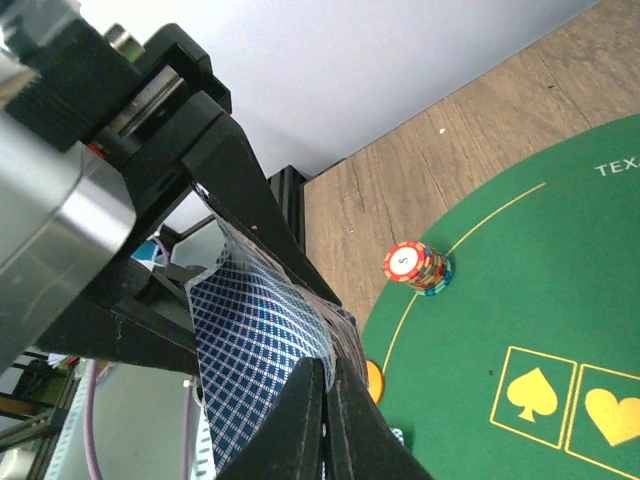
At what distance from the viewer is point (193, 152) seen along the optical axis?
4.09 inches

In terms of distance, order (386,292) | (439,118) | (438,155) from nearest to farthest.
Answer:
(386,292) → (438,155) → (439,118)

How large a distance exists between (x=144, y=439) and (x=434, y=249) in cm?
44.3

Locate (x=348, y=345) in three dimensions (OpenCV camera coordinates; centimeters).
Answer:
(0.8, 2.9, 10.9)

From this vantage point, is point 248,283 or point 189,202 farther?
point 189,202

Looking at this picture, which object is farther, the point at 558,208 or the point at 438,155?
the point at 438,155

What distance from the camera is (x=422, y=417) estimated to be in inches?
11.72

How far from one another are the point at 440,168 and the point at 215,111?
0.356 metres

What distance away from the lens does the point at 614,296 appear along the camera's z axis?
25.8 centimetres

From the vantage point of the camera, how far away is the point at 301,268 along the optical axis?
126mm

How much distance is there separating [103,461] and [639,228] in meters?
0.665

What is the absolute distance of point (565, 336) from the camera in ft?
0.867

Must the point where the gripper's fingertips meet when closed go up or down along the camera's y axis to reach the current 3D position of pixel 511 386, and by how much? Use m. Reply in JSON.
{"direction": "down", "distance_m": 0.068}

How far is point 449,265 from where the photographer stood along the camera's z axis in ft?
1.138

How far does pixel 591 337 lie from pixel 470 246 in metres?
0.118

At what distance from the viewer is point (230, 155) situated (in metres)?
0.107

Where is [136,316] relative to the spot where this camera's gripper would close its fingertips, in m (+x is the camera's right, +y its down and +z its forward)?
(-0.053, -0.013, 0.015)

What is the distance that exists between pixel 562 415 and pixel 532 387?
0.023 meters

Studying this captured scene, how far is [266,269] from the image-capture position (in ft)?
0.399

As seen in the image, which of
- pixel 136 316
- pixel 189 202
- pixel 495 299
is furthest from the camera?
pixel 189 202

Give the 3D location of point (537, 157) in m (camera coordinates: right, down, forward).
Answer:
(0.198, -0.074, 0.349)

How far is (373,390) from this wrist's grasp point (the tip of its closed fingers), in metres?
0.259

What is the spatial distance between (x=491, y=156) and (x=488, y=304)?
158mm

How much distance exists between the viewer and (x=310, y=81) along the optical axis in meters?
0.534

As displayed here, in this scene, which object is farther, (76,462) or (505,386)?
(76,462)

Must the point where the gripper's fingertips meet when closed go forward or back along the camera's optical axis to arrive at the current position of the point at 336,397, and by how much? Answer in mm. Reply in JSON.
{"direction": "back", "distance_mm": 21}

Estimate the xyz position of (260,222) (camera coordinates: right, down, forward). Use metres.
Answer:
(-0.017, -0.005, 0.116)
